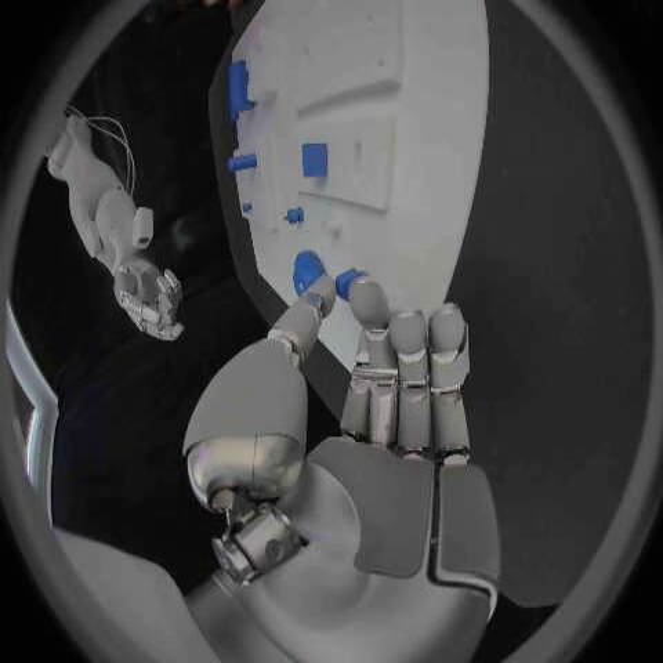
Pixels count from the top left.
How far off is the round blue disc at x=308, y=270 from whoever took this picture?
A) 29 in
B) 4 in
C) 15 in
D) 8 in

D

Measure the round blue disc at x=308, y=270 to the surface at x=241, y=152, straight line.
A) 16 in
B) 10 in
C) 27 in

B

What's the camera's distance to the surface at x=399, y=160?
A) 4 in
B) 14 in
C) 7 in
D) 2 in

A

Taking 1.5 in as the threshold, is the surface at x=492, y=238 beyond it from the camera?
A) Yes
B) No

A

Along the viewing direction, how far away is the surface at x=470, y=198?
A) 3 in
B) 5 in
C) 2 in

A

